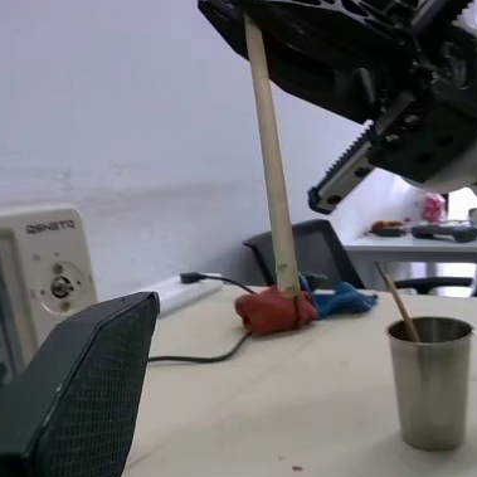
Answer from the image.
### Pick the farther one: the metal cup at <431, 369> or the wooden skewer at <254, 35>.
The metal cup.

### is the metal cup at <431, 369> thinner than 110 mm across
Yep.

